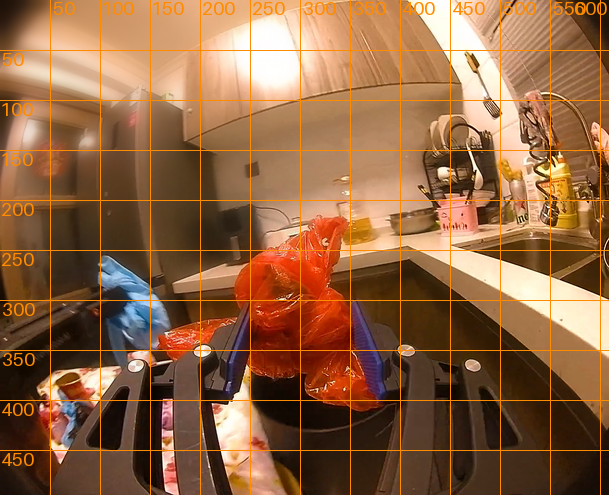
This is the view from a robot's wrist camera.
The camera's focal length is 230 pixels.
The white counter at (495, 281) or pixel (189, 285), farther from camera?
pixel (189, 285)
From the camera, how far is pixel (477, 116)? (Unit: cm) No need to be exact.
around 78 cm
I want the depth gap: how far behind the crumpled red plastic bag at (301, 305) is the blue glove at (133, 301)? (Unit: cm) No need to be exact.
around 3 cm
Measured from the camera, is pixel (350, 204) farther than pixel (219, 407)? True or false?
true
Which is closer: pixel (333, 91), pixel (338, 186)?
pixel (333, 91)
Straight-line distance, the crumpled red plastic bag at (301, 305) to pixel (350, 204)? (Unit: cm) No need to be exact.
around 105 cm
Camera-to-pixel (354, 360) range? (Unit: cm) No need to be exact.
around 10 cm
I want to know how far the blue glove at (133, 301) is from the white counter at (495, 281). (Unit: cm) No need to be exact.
around 40 cm
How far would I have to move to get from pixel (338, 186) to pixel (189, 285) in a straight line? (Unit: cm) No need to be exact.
around 84 cm
